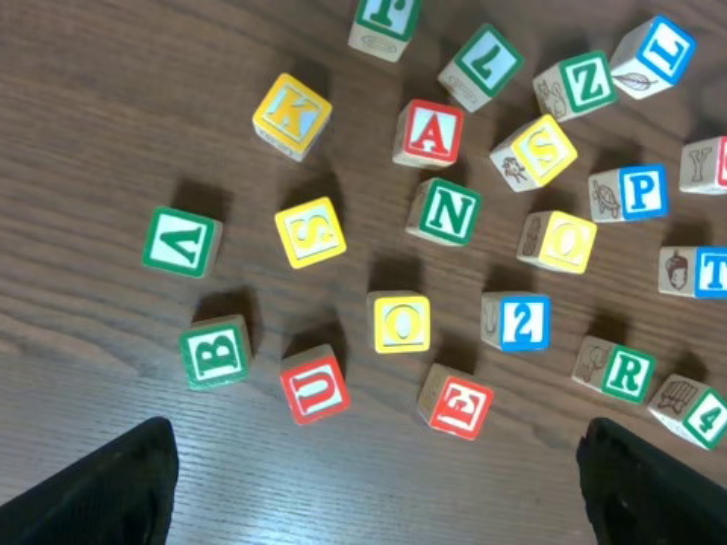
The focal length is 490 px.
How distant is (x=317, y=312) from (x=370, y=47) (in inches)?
5.95

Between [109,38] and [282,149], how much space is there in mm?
107

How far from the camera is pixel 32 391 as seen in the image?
266 mm

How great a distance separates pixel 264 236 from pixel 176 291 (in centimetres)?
5.7

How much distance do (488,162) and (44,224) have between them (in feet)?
0.818

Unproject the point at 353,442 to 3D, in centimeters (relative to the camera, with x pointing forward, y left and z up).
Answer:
(29.4, 0.6, -10.2)

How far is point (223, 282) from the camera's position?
27.7 centimetres

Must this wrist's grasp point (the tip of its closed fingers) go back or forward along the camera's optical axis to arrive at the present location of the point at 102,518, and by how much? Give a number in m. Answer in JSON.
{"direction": "back", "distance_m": 0.023}

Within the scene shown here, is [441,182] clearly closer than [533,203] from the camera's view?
Yes

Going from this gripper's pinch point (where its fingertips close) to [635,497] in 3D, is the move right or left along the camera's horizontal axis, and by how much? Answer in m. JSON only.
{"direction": "right", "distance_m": 0.041}

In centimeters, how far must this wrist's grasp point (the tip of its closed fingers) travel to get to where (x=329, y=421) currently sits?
20.4

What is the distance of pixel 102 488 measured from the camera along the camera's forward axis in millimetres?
72

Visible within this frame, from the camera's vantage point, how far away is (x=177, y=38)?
0.266m

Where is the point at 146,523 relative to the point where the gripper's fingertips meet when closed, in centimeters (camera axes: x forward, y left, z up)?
(-1.0, 3.9, -0.9)

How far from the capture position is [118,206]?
10.50 inches

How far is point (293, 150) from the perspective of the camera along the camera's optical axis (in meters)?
0.254

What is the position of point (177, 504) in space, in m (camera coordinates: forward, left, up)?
(0.281, 0.106, -0.133)

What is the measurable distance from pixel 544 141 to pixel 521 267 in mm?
77

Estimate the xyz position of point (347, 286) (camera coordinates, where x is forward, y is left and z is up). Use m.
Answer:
(0.287, 0.009, -0.008)

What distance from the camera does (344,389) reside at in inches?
10.23

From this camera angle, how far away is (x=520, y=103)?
296 mm

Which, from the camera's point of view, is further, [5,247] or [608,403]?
[608,403]

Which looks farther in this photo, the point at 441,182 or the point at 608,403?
the point at 608,403

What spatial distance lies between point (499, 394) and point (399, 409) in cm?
6.4

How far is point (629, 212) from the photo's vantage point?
10.96 inches
